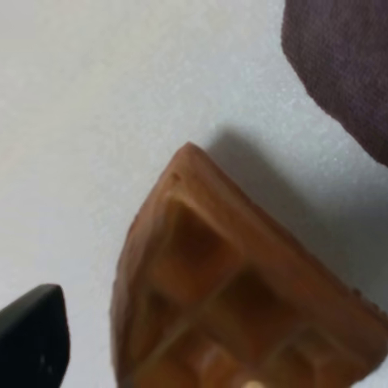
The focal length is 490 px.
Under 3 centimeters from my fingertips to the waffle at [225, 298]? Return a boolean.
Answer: True
